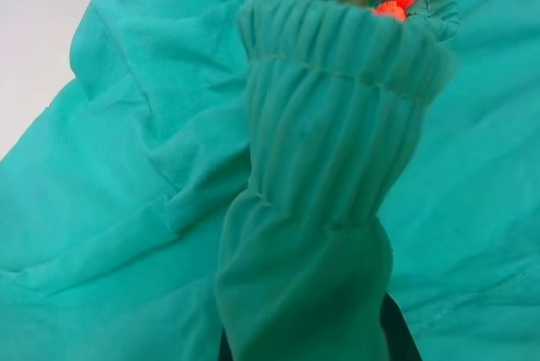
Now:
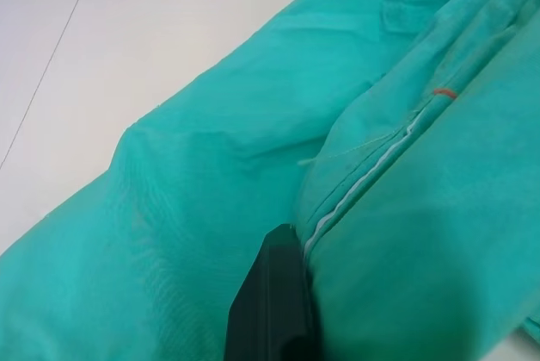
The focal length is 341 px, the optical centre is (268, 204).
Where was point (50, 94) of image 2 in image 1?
out of view
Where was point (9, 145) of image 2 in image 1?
out of view
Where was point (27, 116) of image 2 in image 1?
out of view
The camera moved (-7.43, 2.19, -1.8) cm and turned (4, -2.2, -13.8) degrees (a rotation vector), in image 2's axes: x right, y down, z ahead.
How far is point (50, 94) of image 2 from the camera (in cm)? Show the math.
In image 1: out of view, so can't triangulate
Depth by eye ≈ 21.3 cm
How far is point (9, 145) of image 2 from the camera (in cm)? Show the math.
In image 1: out of view, so can't triangulate
Depth by eye ≈ 19.7 cm
